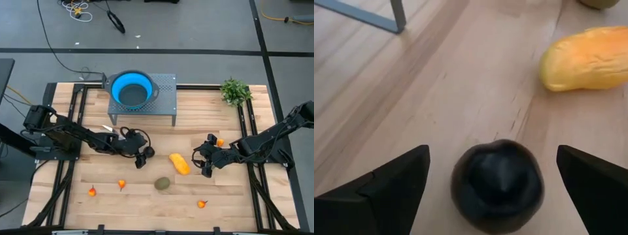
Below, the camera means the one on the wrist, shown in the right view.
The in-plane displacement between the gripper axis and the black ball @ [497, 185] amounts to 0 centimetres right and 2 centimetres down.
